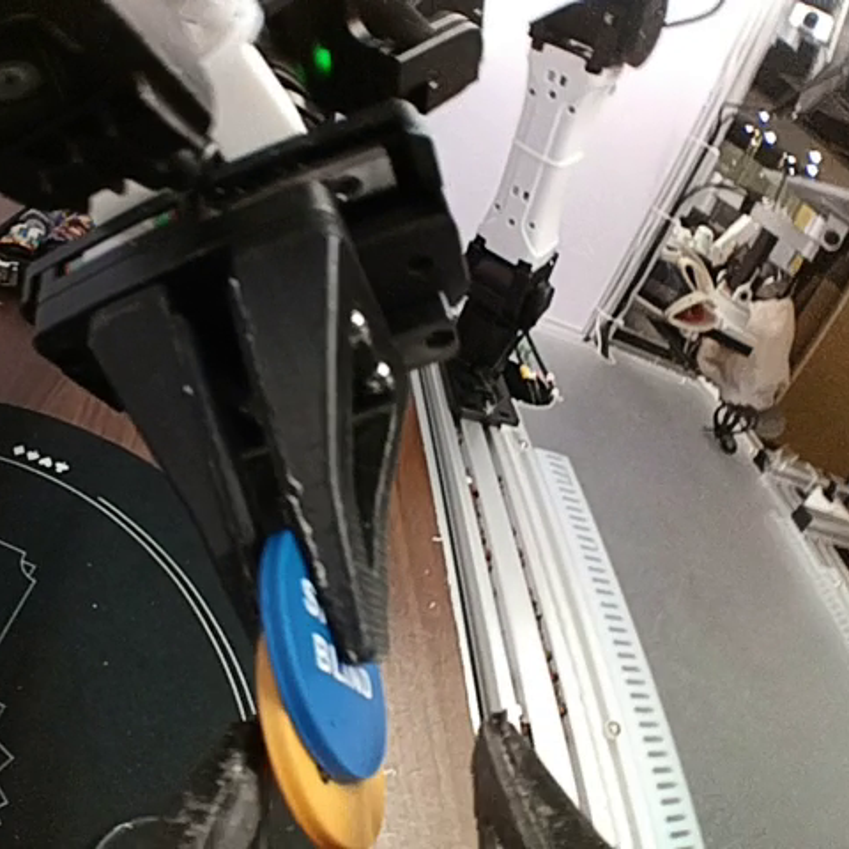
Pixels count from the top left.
### Does the blue disc located at x=335, y=699 fall inside a 3 centimeters band around the gripper's pointing axis? (Note: this means at most that distance away.)
yes

### Please determine whether the orange disc located at x=338, y=814 exceeds 2.7 centimeters in straight-line distance from the gripper's fingertips.
no

